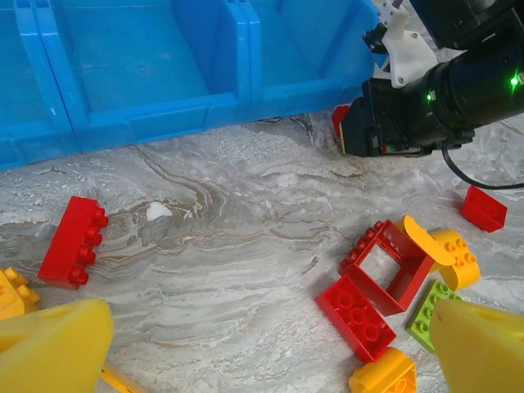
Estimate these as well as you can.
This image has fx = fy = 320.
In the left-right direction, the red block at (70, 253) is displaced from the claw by 5.6 in left.
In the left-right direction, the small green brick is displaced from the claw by 5.2 in right.
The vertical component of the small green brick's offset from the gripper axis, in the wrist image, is 6.2 in down.
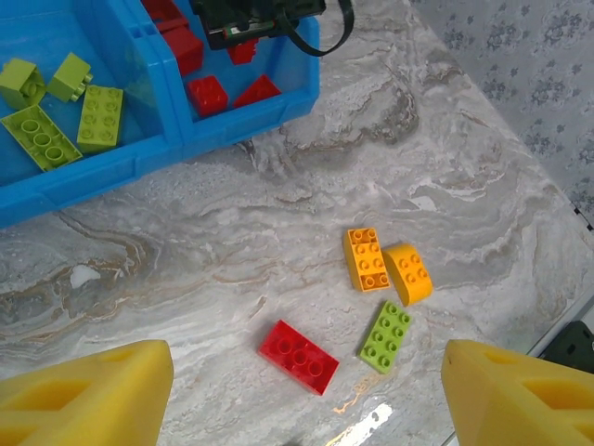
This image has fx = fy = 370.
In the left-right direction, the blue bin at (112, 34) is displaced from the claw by 6.4 in left.
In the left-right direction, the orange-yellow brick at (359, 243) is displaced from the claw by 2.1 in right.
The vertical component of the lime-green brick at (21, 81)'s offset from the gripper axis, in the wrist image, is 1.9 in up.
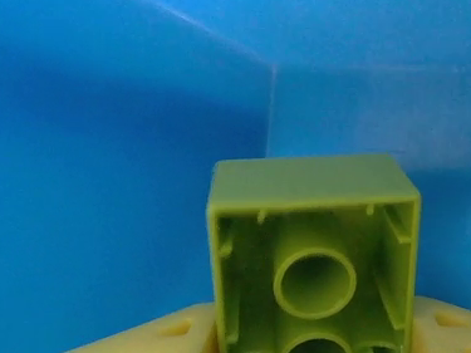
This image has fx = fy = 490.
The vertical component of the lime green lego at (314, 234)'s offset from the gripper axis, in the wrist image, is 0.9 in up.
